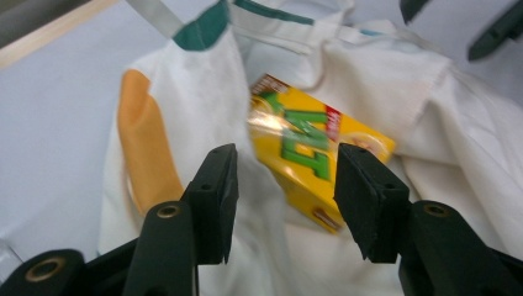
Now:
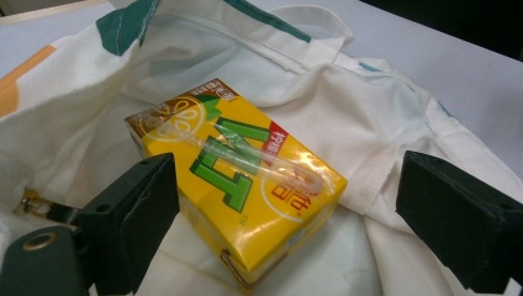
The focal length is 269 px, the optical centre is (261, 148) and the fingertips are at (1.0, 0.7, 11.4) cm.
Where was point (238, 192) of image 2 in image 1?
[321, 166]
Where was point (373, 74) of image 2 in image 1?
[369, 39]
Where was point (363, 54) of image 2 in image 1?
[366, 18]
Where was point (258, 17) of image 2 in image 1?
[266, 14]
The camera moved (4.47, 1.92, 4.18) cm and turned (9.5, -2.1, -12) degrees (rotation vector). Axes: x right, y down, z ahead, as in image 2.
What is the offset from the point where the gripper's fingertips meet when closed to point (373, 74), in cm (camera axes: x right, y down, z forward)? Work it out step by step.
In image 1: (369, 39)
Lens distortion: small
Corrected for the turn = (369, 39) rotated by (-9.5, 2.1, 12) degrees = (391, 111)
Shift in y = 111 - 74 = 37 px
Pixels from centre = 111 - 148 = -37 px
Depth = (focal length * move down - pixels from centre * move ahead) / shift = (269 * 1.92 - (-37) * 4.18) / 37 = (516.48 - (-154.66)) / 37 = 671.14 / 37 = 18.1 cm
Right of the camera = (x - centre x) * depth / focal length = (373 - 261) * 18.1 / 269 = 7.5 cm
Down from the camera = (y - centre y) * depth / focal length = (74 - 148) * 18.1 / 269 = -5.0 cm
Offset = (right, down, depth) - fingertips = (7.5, -5.0, 18.1) - (1.0, 0.7, 11.4) = (6.5, -5.7, 6.7) cm
Would the fingertips close on that exact spot? no
